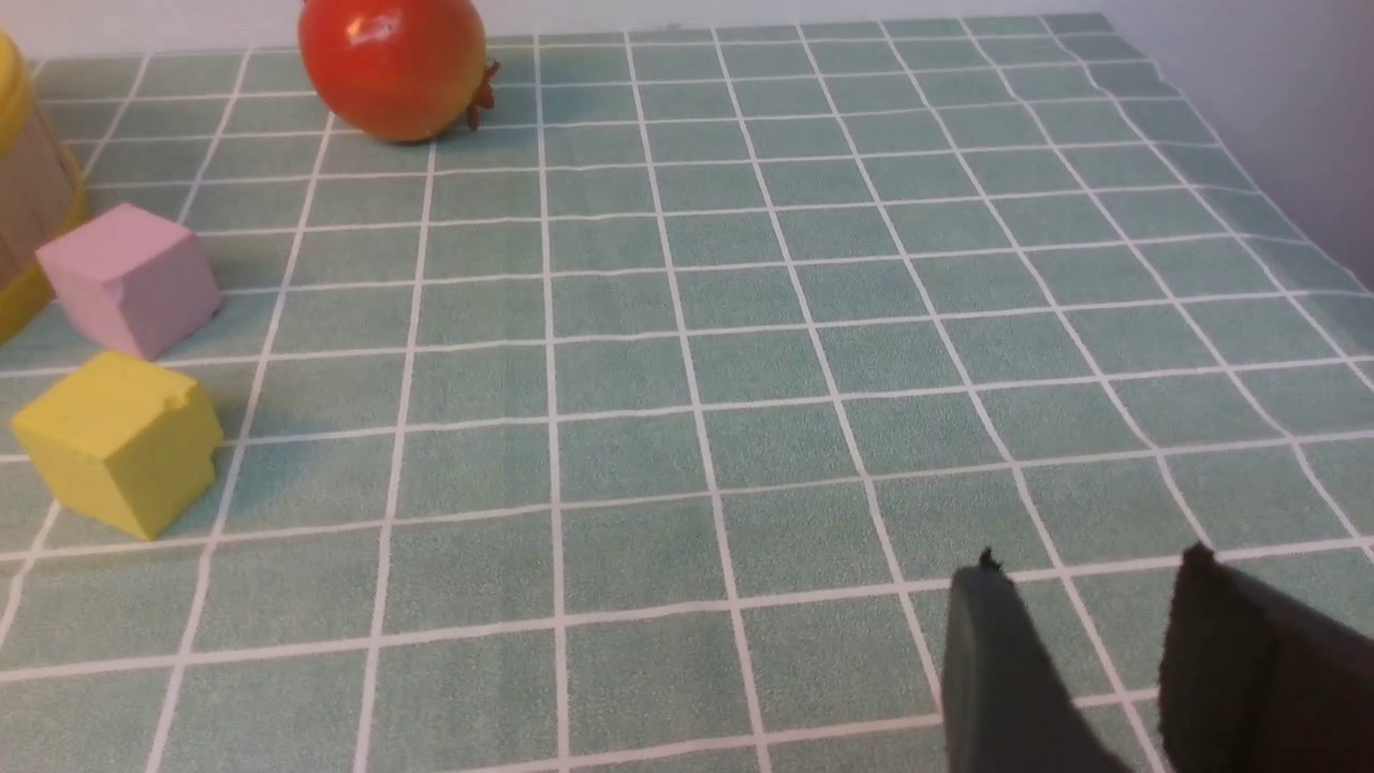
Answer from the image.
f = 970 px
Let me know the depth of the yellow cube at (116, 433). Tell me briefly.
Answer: From where the picture was taken, the yellow cube at (116, 433) is about 264 mm away.
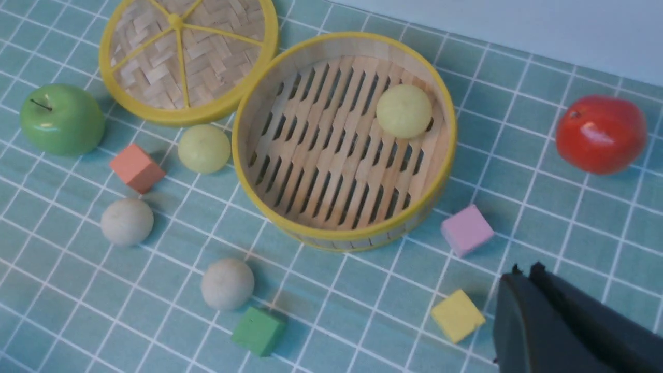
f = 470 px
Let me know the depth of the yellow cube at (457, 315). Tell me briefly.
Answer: From where the picture was taken, the yellow cube at (457, 315) is about 413 mm away.
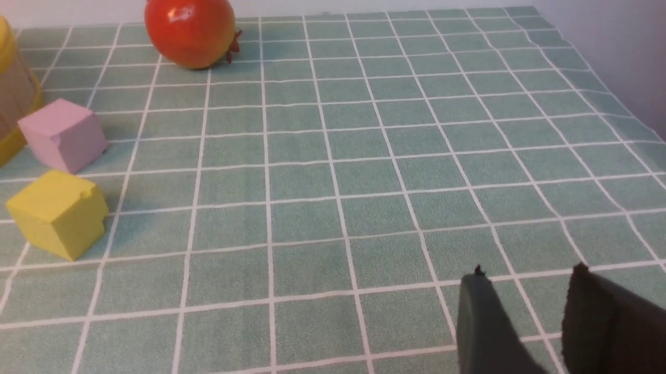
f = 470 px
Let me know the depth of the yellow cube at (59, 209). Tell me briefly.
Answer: From where the picture was taken, the yellow cube at (59, 209) is about 265 mm away.
